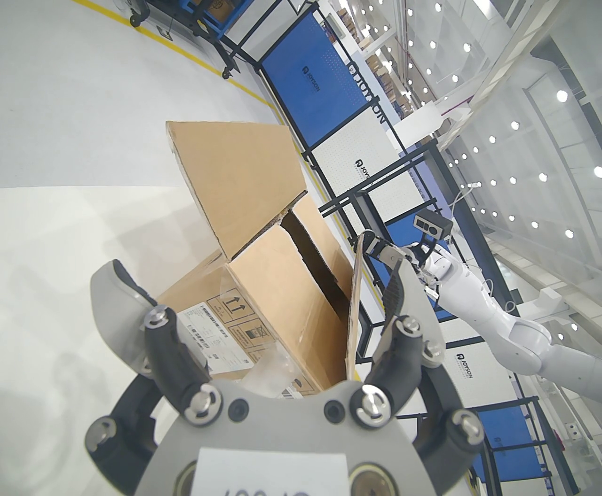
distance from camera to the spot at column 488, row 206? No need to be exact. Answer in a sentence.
Measured from the camera, the spot at column 488, row 206 is 5.5 meters away.
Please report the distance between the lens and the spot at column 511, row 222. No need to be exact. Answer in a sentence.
Along the camera's viewing axis, the spot at column 511, row 222 is 5.4 meters out.
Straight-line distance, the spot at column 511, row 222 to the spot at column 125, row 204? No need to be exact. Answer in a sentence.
The Euclidean distance from the spot at column 511, row 222 to the spot at column 125, row 204 measures 7.8 meters.
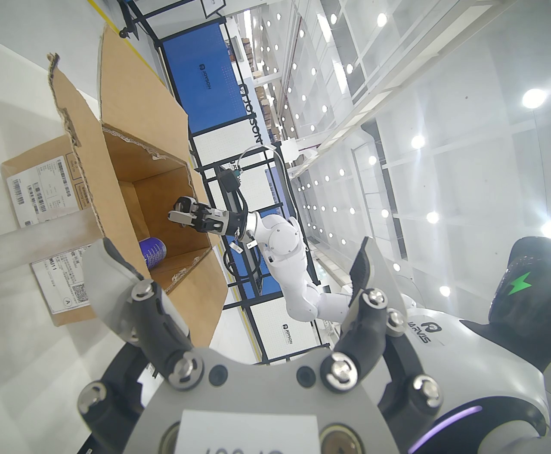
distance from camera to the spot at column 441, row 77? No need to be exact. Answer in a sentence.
Measured from the camera, the spot at column 441, row 77 is 2.4 meters away.
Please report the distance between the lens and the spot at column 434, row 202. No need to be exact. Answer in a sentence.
Along the camera's viewing axis, the spot at column 434, row 202 is 3.1 meters out.
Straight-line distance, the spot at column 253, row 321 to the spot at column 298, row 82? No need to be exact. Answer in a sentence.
The Euclidean distance from the spot at column 253, row 321 to the spot at column 298, row 82 measures 6.1 meters.
